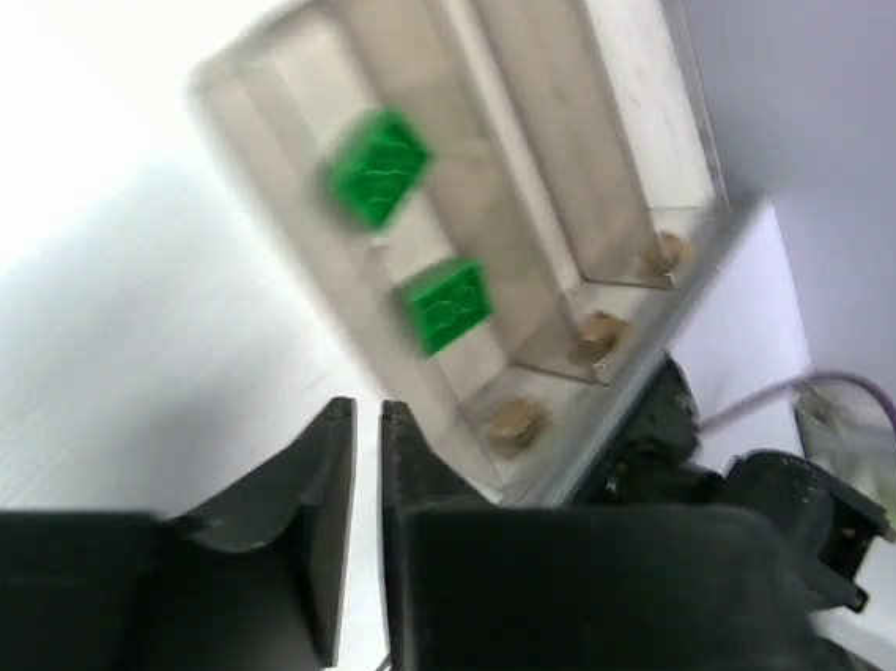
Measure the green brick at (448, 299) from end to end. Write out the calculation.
True size ≈ 3.6 cm
Edge pixels: (434, 266), (462, 332)
Size in pixels = √((462 - 434)² + (332 - 266)²) = 72 px
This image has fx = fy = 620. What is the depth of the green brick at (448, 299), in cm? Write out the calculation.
Depth = focal length × true size / size in pixels = 620 × 3.6 / 72 = 31.0 cm
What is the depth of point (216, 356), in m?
0.26
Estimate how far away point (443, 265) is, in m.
0.32
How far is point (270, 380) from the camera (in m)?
0.28
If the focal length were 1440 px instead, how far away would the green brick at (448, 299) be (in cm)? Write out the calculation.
Depth = focal length × true size / size in pixels = 1440 × 3.6 / 72 = 72.0 cm
